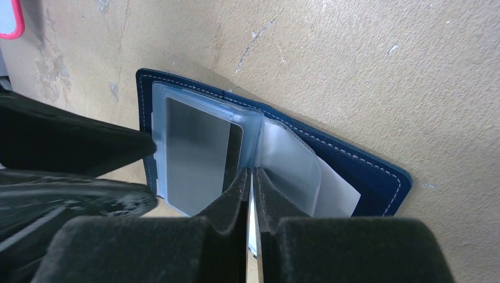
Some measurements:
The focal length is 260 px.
Is the arm lined up on the grey credit card at column 203, row 137, give or take 2 inches? Answer: yes
Figure out the distance from the fingertips to the card holder at column 353, row 167. Report lengths in inches. Just the number. Answer: 2.3
Distance from the jaw tips to the grey credit card at column 203, row 137 along the approach axis? Report lengths in inches. Just the number. Answer: 0.6
